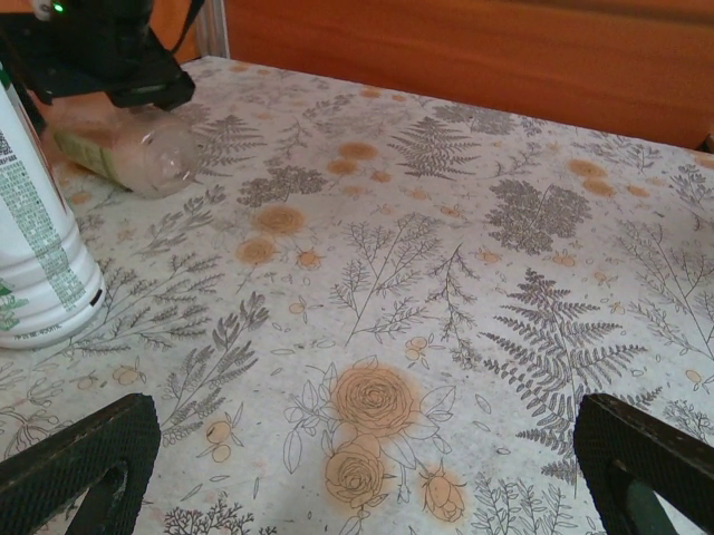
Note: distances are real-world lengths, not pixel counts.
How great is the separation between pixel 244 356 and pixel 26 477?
0.595ft

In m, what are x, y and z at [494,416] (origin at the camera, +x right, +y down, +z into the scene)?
(0.070, 0.077, 0.222)

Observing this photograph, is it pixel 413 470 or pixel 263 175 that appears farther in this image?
pixel 263 175

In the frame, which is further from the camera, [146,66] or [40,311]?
[146,66]

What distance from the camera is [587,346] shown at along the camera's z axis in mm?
262

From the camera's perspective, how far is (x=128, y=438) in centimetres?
8.5

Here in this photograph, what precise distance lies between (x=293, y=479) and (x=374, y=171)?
29.4 centimetres

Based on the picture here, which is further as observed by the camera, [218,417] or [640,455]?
[218,417]

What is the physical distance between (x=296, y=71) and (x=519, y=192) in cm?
39.8

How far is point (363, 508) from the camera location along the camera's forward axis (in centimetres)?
18.3

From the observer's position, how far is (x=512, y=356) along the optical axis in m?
0.253

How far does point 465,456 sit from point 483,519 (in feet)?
0.091

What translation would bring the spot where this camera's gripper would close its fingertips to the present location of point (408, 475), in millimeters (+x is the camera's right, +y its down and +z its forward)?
(21, 61, 100)

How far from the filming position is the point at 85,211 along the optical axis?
0.336 metres

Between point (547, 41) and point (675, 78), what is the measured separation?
0.158m

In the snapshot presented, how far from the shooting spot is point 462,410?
22.3 cm

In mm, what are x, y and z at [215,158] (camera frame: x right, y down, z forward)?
(-135, -103, 414)

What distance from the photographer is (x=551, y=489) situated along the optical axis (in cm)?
19.5

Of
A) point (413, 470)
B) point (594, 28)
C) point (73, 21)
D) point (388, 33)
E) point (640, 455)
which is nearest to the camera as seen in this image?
point (640, 455)

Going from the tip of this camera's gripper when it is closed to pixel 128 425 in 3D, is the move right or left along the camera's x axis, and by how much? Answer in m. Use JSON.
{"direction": "left", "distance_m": 0.047}

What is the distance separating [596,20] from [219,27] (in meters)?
0.537

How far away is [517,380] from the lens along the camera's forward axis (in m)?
0.240

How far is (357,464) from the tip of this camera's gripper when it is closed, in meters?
0.118

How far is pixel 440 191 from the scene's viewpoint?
15.54 inches

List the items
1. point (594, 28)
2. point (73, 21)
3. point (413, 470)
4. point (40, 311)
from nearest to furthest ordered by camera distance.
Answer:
point (413, 470) < point (40, 311) < point (73, 21) < point (594, 28)

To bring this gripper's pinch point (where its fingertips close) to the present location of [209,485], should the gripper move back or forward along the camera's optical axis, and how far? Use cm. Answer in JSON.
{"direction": "forward", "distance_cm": 9.1}

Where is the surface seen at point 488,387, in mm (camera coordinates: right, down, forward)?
(71, 65, 235)
